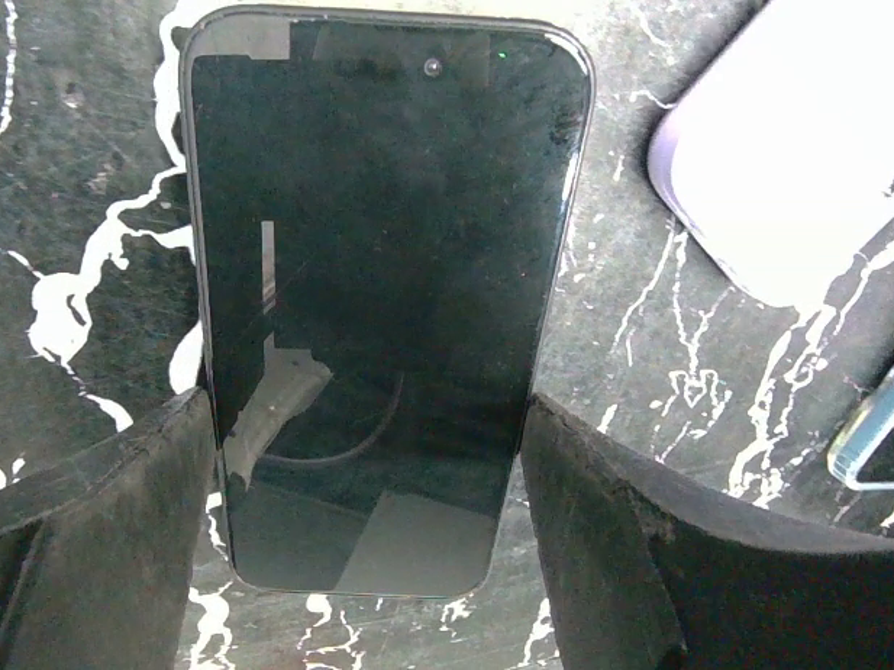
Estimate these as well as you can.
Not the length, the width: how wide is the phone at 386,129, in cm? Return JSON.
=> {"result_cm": 6.9}
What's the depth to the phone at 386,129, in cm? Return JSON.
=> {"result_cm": 10.9}
